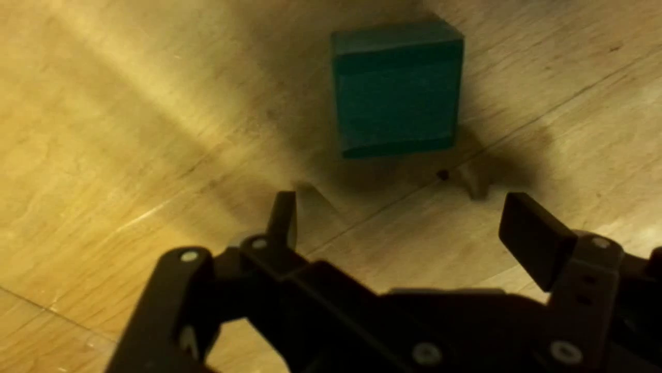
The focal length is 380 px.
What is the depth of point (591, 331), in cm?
7.4
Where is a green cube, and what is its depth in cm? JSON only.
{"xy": [399, 99], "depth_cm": 12.0}
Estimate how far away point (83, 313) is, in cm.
21.8
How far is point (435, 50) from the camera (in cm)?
11.3
